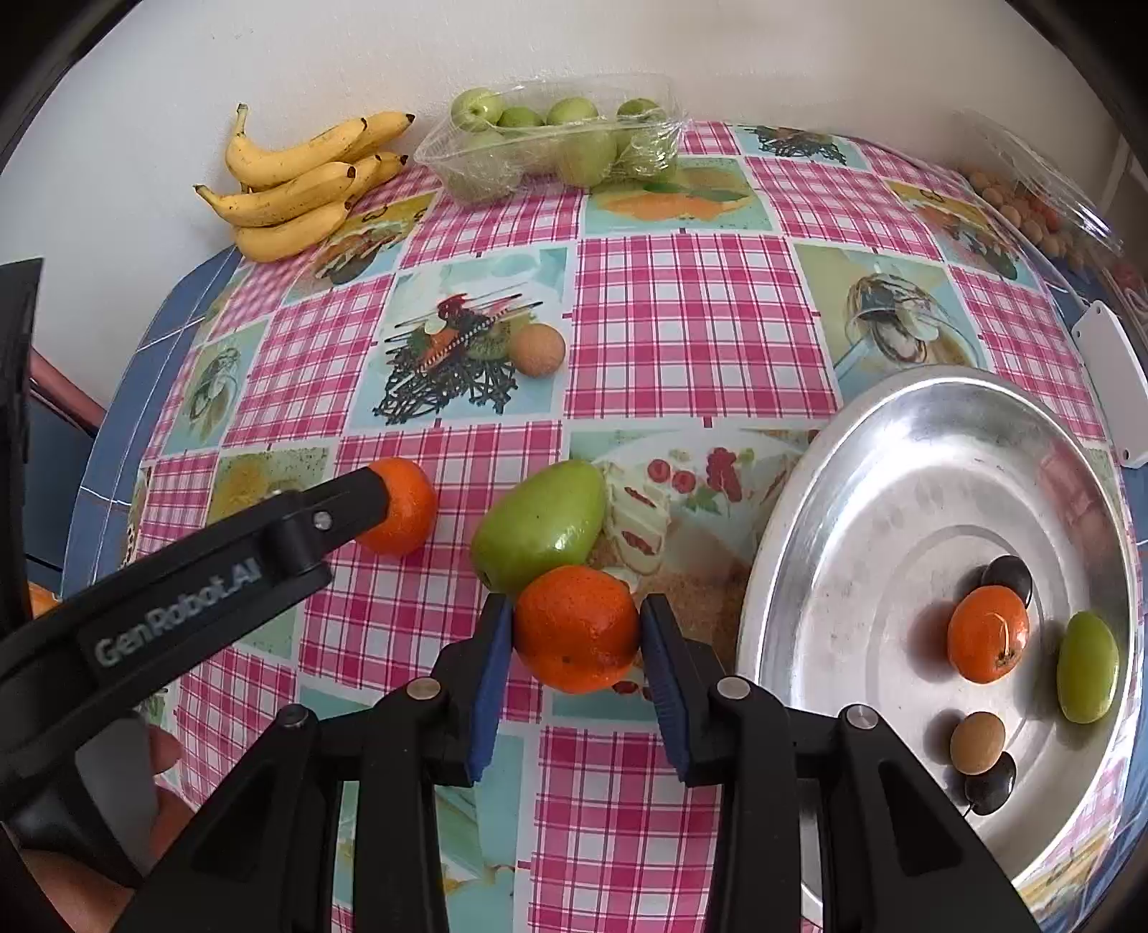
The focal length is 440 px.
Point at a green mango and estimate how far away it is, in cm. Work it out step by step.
Pixel: (544, 526)
Edge pixels: (471, 560), (605, 495)
Apparent size = √((605 − 471)² + (560 − 495)²) = 149 px
Real size ≈ 5.1 cm
Depth = focal length × real size / apparent size = 440 × 5.1 / 149 = 15.1 cm
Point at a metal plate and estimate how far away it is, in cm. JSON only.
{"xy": [942, 471], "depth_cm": 14.4}
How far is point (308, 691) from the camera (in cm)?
16.6
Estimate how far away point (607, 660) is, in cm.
11.0
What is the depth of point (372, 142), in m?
0.282
